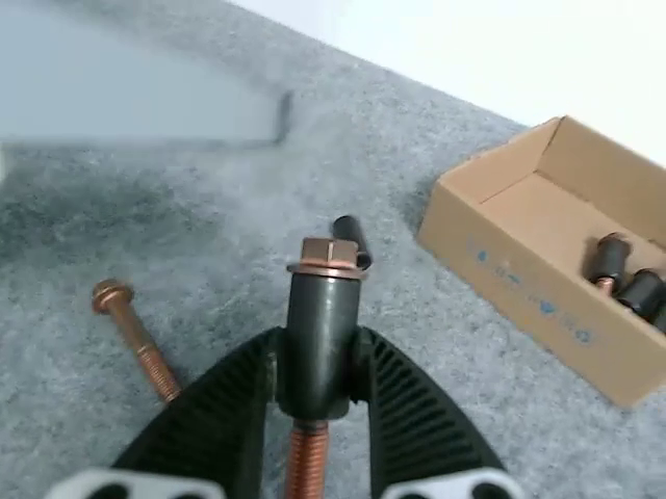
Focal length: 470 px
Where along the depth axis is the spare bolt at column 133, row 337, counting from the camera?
Approx. 0.226 metres.
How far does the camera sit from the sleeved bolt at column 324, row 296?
Approx. 0.121 metres.
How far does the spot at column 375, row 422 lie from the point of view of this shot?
Approx. 0.094 metres.
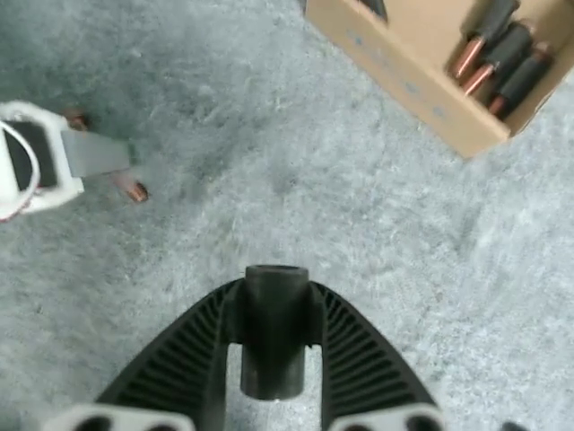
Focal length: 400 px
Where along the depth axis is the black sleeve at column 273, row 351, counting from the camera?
Approx. 0.117 metres.
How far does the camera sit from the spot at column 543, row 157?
Approx. 0.286 metres.
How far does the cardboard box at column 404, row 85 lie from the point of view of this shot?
Approx. 0.262 metres.
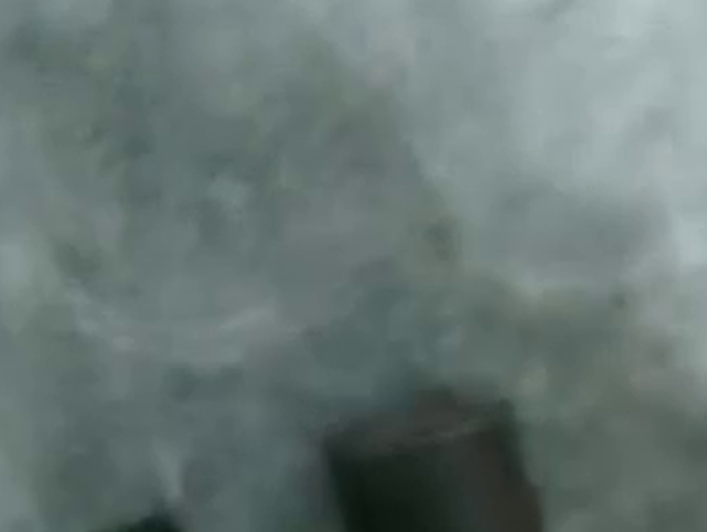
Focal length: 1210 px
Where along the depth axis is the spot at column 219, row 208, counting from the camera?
Approx. 0.112 metres.
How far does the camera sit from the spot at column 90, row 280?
Approx. 0.112 metres.
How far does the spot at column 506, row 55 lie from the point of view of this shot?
Approx. 0.113 metres.
